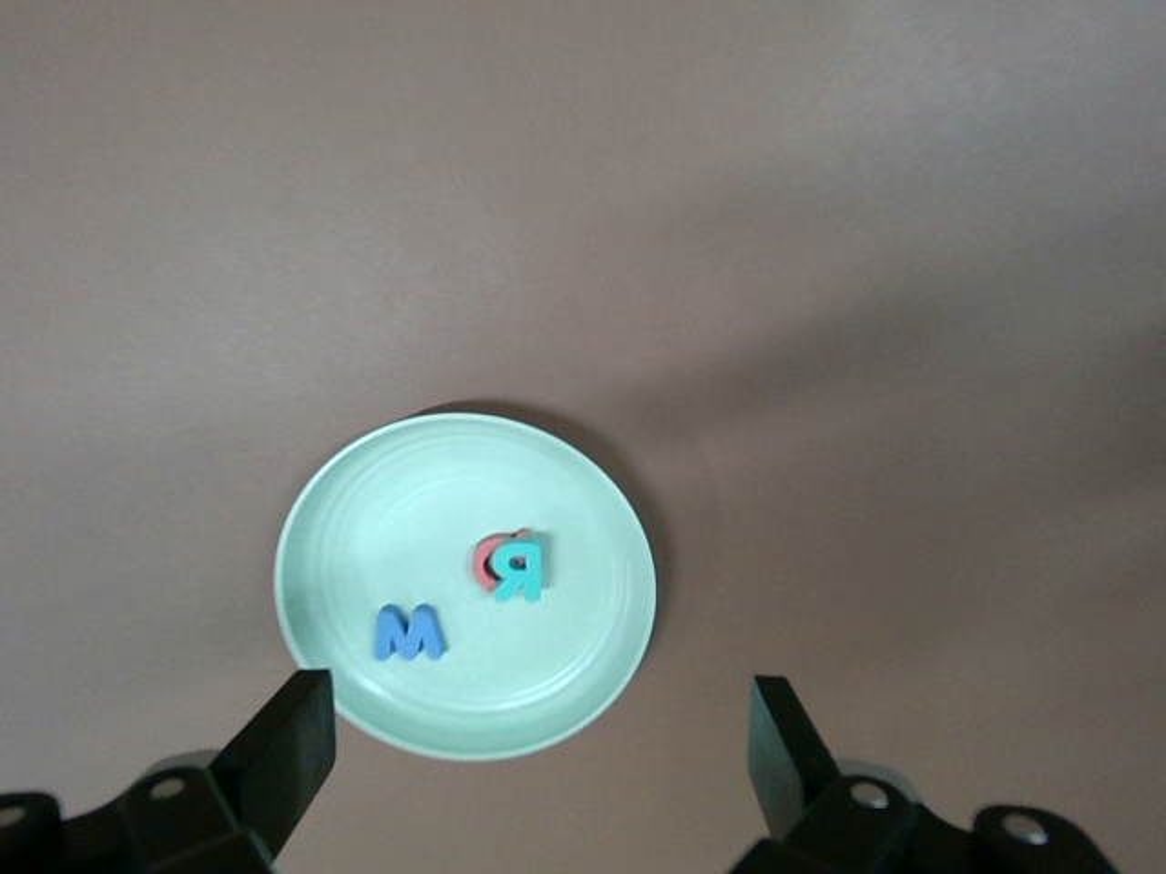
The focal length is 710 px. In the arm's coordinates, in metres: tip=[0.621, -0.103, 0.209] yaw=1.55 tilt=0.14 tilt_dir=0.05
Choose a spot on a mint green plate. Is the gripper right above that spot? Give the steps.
Mint green plate: at (383, 528)
Going straight down, the gripper lands at: (564, 476)
Error right in the picture: about -0.098 m
Error up in the picture: about -0.029 m
Picture right, in the arm's axes = (cos(yaw), sin(yaw)) = (cos(1.55), sin(1.55)) = (0.021, 1.000)
Picture up, in the arm's axes = (-sin(yaw), cos(yaw)) = (-1.000, 0.021)
Move = error right * picture right + error up * picture up = -0.098 * (0.021, 1.000) + (-0.029) * (-1.000, 0.021) = (0.027, -0.099) m
Goal = tip + move = (0.621, -0.103) + (0.027, -0.099) = (0.648, -0.202) m
Distance to move = sqrt(0.027^2 + (-0.099)^2) = 0.103 m
Lined up (within 0.02 m)? 0.103 >= 0.02, so no
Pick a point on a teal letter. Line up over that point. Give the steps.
Teal letter: at (516, 563)
Going straight down, the gripper lands at: (564, 476)
Error right in the picture: about -0.027 m
Error up in the picture: about -0.048 m
Picture right, in the arm's axes = (cos(yaw), sin(yaw)) = (cos(1.55), sin(1.55)) = (0.021, 1.000)
Picture up, in the arm's axes = (-sin(yaw), cos(yaw)) = (-1.000, 0.021)
Move = error right * picture right + error up * picture up = -0.027 * (0.021, 1.000) + (-0.048) * (-1.000, 0.021) = (0.047, -0.028) m
Goal = tip + move = (0.621, -0.103) + (0.047, -0.028) = (0.668, -0.131) m
Distance to move = sqrt(0.047^2 + (-0.028)^2) = 0.055 m
Lined up to begin with (within 0.02 m)? 0.055 >= 0.02, so no
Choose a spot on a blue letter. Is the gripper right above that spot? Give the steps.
Blue letter: at (403, 636)
Going straight down, the gripper lands at: (564, 476)
Error right in the picture: about -0.092 m
Error up in the picture: about -0.092 m
Picture right, in the arm's axes = (cos(yaw), sin(yaw)) = (cos(1.55), sin(1.55)) = (0.021, 1.000)
Picture up, in the arm's axes = (-sin(yaw), cos(yaw)) = (-1.000, 0.021)
Move = error right * picture right + error up * picture up = -0.092 * (0.021, 1.000) + (-0.092) * (-1.000, 0.021) = (0.090, -0.094) m
Goal = tip + move = (0.621, -0.103) + (0.090, -0.094) = (0.711, -0.197) m
Distance to move = sqrt(0.090^2 + (-0.094)^2) = 0.130 m
Lined up (within 0.02 m)? 0.130 >= 0.02, so no
